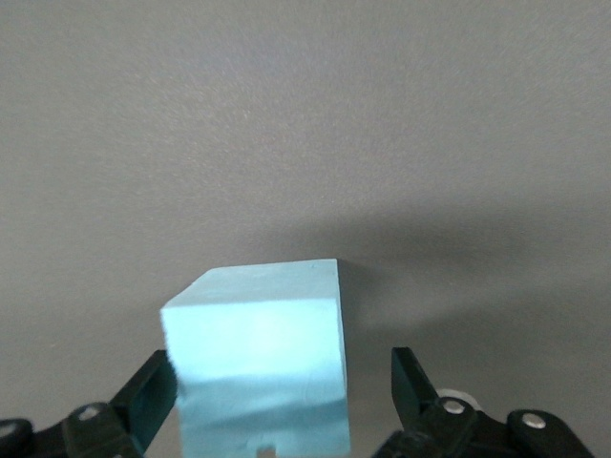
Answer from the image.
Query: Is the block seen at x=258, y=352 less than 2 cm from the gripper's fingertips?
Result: no
